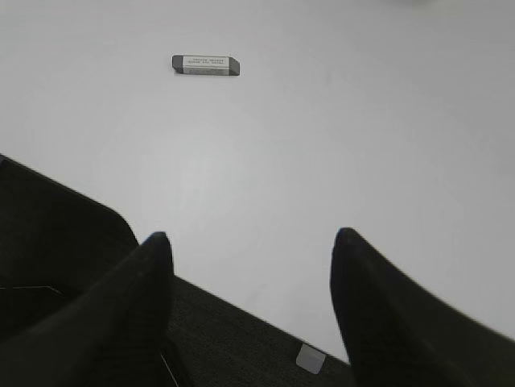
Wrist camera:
Q1. How far past the fingertips, in the pointing direction, is the eraser located at (191, 64)?
A1. 288 mm

Q2. For the fingers to point straight at the eraser located at (191, 64), how much horizontal and vertical travel is needed?
A2. left 55 mm, then up 16 mm

